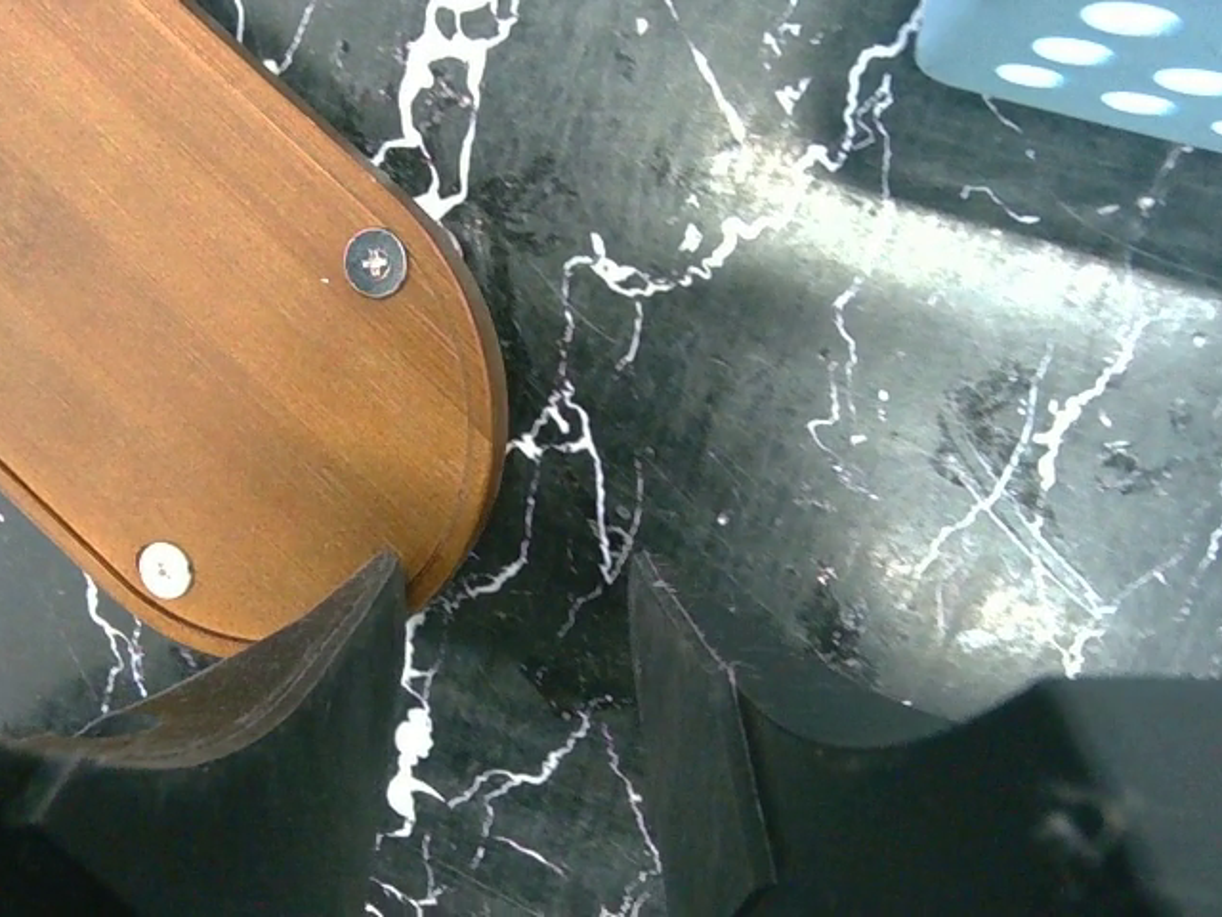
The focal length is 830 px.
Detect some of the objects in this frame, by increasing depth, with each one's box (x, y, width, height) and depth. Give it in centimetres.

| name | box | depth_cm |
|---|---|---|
| white button | [1031, 36, 82, 31] | 10.1 |
| white button | [1102, 92, 74, 25] | 11.5 |
| white button | [995, 63, 69, 25] | 11.8 |
| black button | [344, 227, 63, 71] | 14.3 |
| white button | [137, 543, 56, 57] | 16.4 |

